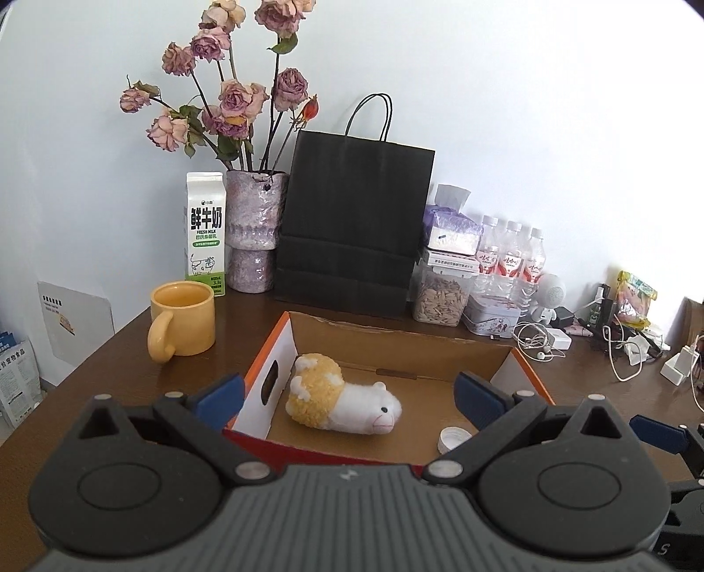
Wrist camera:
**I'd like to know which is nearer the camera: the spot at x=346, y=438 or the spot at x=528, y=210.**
I'd say the spot at x=346, y=438.

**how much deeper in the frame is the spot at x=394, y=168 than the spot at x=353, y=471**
491 millimetres more distance.

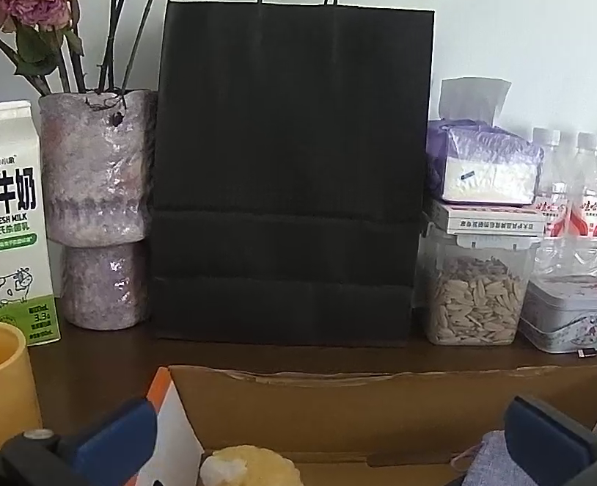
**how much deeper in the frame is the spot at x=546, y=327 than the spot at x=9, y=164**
77 millimetres more distance.

